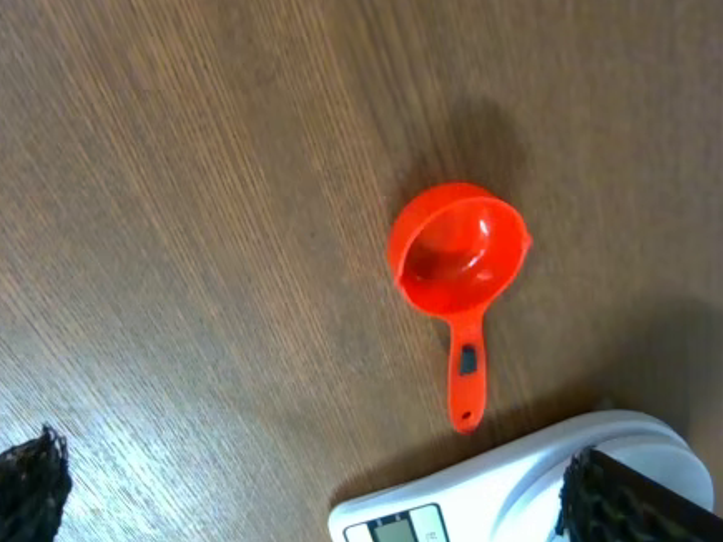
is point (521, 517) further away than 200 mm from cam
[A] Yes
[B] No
A
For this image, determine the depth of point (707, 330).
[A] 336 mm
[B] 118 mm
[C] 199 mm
A
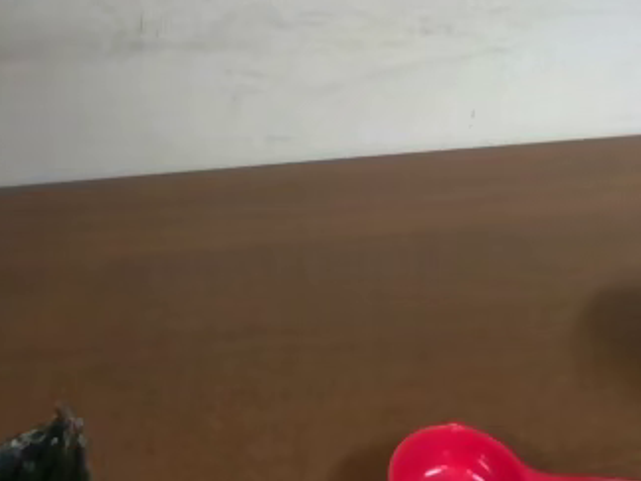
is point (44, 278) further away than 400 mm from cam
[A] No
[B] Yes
B
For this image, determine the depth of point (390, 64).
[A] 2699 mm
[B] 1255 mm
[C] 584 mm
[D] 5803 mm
C
